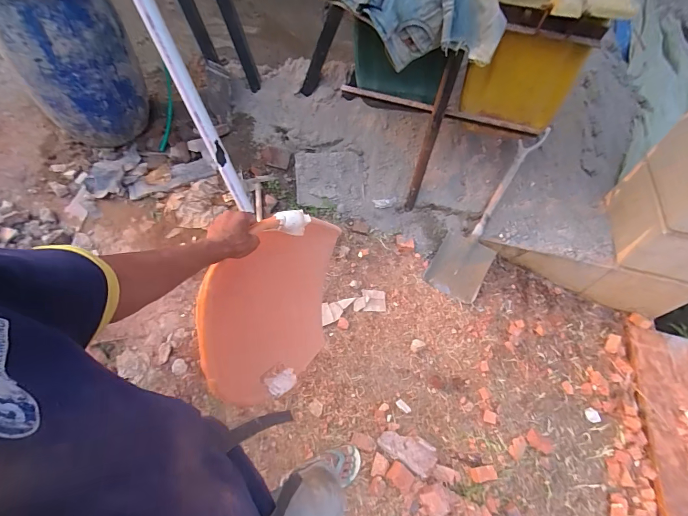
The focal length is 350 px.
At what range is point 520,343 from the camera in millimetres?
1455

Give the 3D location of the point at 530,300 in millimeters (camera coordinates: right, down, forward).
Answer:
(841, 190, 1578)

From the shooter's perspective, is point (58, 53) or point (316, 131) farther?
point (316, 131)

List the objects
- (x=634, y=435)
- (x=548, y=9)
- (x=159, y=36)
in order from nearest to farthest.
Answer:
(x=548, y=9) < (x=159, y=36) < (x=634, y=435)

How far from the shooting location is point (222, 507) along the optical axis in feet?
1.007

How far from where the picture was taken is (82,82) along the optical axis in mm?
1344

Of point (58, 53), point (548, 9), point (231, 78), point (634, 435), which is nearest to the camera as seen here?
point (548, 9)

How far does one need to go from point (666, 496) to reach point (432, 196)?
1412mm

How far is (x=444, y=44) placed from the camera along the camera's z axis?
963mm

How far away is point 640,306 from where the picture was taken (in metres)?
1.561

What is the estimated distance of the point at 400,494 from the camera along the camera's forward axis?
1.121 meters

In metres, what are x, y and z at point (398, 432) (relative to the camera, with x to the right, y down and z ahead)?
(0.187, 0.600, 1.202)

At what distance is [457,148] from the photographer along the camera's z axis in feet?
5.154

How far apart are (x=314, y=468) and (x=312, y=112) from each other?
1.475m

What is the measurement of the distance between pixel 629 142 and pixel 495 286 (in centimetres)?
100.9

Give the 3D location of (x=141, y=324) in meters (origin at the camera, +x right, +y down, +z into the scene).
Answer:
(-0.758, 0.250, 1.315)

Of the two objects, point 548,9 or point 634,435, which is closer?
point 548,9

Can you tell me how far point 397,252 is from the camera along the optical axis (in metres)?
1.613

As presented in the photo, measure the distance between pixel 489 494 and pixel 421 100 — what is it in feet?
4.376

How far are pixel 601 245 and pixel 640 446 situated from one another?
0.796 metres

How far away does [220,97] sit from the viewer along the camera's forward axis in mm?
1695

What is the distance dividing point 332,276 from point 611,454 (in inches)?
50.31

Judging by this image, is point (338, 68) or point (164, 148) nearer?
point (338, 68)
